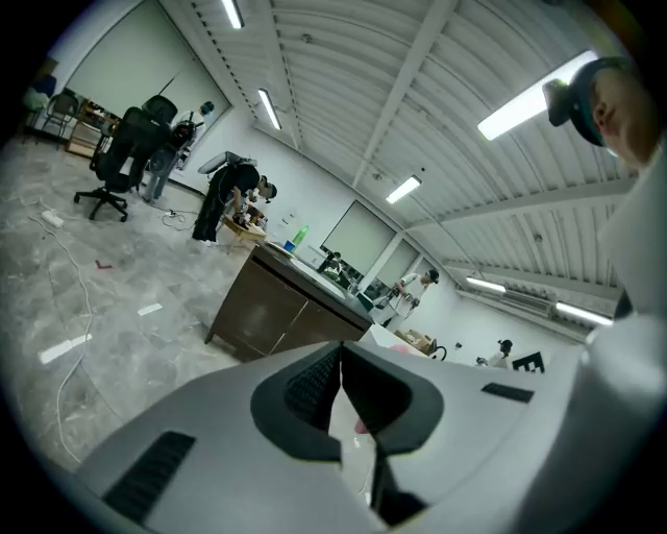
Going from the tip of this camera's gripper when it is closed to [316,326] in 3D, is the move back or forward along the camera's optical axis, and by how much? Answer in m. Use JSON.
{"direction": "forward", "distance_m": 0.738}

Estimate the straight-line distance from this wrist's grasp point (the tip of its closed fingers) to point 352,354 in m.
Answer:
0.018

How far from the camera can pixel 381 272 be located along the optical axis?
4.600m

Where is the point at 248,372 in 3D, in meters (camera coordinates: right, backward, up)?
(-0.041, -0.061, -0.050)

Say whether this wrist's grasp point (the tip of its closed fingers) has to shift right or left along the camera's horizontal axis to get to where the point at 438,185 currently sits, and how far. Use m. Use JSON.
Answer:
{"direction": "right", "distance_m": 1.710}

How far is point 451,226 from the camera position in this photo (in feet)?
9.545

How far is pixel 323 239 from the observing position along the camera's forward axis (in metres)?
4.301

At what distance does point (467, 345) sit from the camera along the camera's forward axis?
344.7 centimetres

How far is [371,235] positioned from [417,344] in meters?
3.078

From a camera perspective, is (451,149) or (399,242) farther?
(399,242)

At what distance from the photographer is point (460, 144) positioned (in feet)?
4.282

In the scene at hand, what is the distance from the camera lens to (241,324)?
0.794m

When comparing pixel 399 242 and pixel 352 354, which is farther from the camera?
pixel 399 242

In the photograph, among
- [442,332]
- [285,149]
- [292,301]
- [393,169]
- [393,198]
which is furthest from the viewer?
[442,332]

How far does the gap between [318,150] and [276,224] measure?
2.276 m

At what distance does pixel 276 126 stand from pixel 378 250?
13.623 feet

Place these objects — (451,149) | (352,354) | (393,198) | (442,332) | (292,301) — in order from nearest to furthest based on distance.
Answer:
(352,354)
(292,301)
(451,149)
(393,198)
(442,332)

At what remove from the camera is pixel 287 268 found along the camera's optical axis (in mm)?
778

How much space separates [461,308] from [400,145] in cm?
504.9

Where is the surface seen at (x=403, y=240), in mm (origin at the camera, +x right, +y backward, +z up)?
(2050, -4534, 801)

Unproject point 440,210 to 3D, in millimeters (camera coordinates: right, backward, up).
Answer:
(2097, -2750, 1143)

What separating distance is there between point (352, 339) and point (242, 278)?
70.2 centimetres

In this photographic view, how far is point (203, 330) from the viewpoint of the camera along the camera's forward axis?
2.811 feet

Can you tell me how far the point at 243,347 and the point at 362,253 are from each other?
13.223ft

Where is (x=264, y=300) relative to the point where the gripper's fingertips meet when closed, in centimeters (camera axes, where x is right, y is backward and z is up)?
(-39.0, -68.0, -12.8)

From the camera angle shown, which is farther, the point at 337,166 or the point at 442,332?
the point at 442,332

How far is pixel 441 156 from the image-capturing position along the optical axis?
66.32 inches
